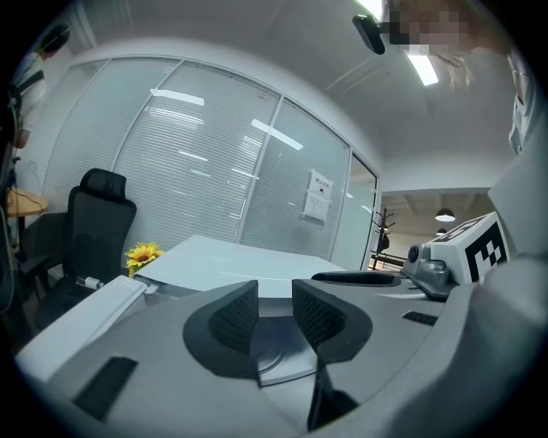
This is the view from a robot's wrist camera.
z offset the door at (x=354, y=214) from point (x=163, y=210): 905 mm
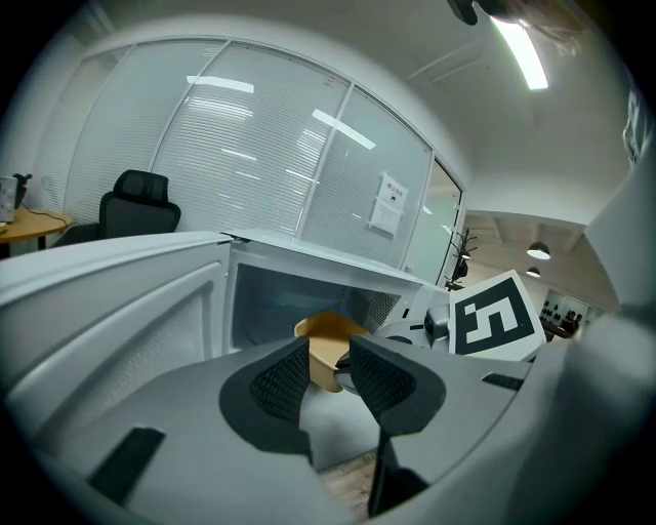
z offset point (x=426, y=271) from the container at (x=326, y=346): 1473 mm
